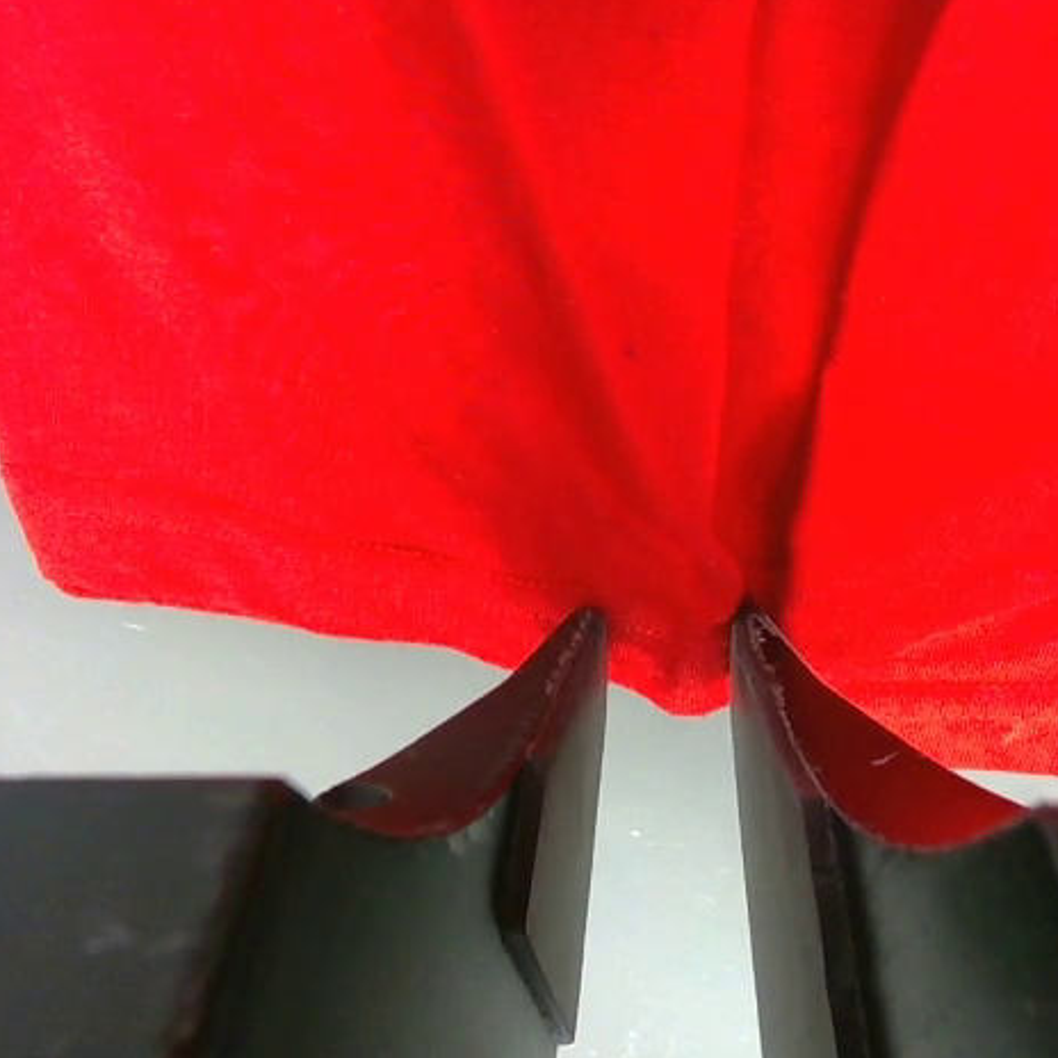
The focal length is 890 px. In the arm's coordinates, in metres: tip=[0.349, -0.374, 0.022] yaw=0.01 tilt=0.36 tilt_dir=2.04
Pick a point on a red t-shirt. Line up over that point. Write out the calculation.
Red t-shirt: pixel (924, 311)
Where the gripper would land: (664, 631)
Gap right in the image ≈ 0.035 m
Gap up in the image ≈ 0.057 m
Image right, in the arm's axes = (cos(yaw), sin(yaw)) = (cos(0.01), sin(0.01)) = (1.000, 0.010)
Image up, in the arm's axes = (-sin(yaw), cos(yaw)) = (-0.010, 1.000)
Move = gap right × image right + gap up × image up = 0.035 × (1.000, 0.010) + 0.057 × (-0.010, 1.000) = (0.034, 0.057) m
Target = tip + move = (0.349, -0.374) + (0.034, 0.057) = (0.383, -0.317) m
Distance to move = √(0.034² + 0.057²) = 0.066 m
Already lined up (within 0.02 m)? 0.066 ≥ 0.02, so no
